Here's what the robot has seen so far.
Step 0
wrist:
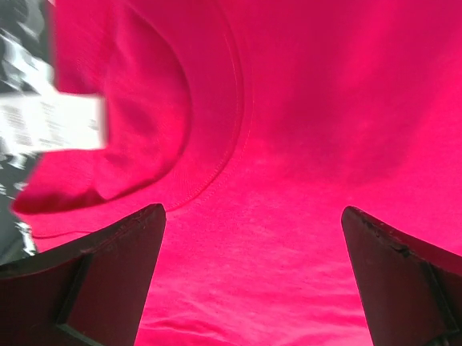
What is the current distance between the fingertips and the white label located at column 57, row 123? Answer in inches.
The white label located at column 57, row 123 is 4.0 inches away.

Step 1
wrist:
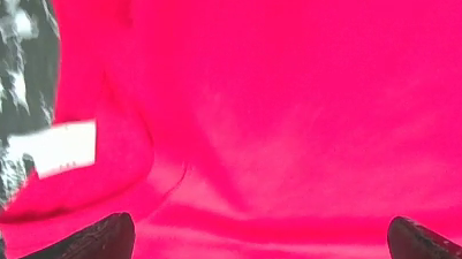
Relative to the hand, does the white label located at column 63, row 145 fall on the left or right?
It's left for the white label located at column 63, row 145.

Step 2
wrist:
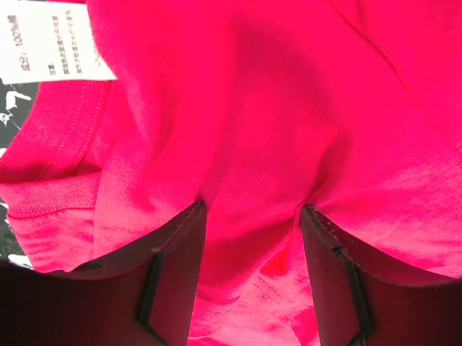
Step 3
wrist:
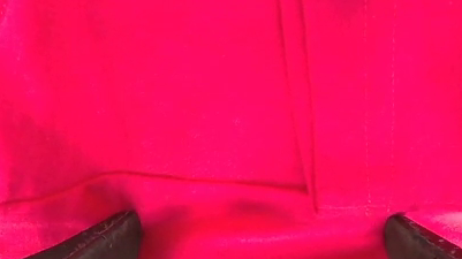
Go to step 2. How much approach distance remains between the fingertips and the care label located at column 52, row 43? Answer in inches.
1.4 inches along the approach axis.

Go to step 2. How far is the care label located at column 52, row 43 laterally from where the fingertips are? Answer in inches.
That's 3.1 inches to the left.

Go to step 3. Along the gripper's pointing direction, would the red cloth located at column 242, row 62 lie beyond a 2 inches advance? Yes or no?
No

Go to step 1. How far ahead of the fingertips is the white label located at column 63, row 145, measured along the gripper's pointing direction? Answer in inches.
Roughly 4.6 inches.

